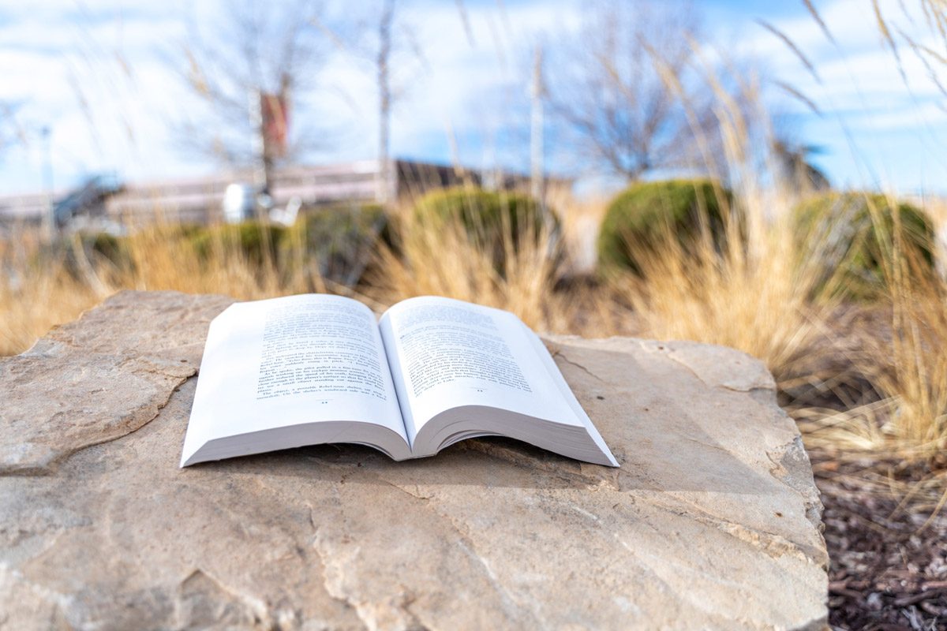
At what distance from the camera does the open book right page at (479,375) appear? Approx. 701 mm.
Seen from the camera, which is farther off, point (918,516) or point (712,530)? Point (918,516).
What's the depth to the open book? Approx. 701 mm.
At what distance from the camera does the open book left page at (293,381) appear? Approx. 687 mm.
Please report the distance between the lens and point (350,453). Approx. 692 mm.
Could you estimate how far point (10,527) is from the camera? Approx. 610 mm.
How far are the open book left page at (293,381) and the open book at (378,381) from each other? Approx. 56 mm.
